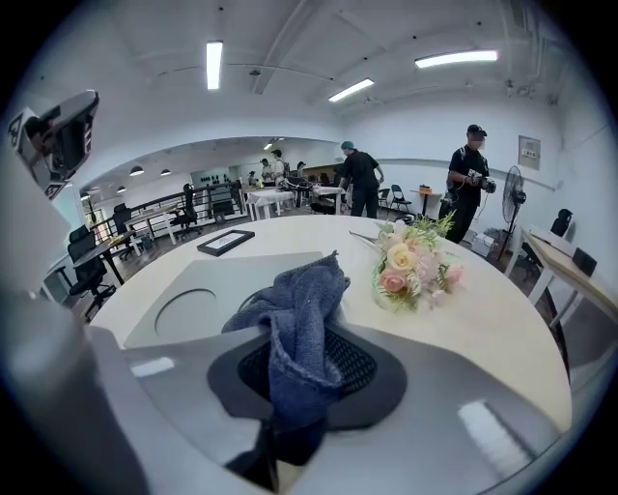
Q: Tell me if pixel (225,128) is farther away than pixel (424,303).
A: yes
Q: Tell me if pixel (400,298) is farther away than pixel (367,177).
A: no
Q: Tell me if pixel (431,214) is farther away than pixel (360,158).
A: yes
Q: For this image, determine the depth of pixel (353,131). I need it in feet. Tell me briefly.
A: I'd estimate 12.9 feet.
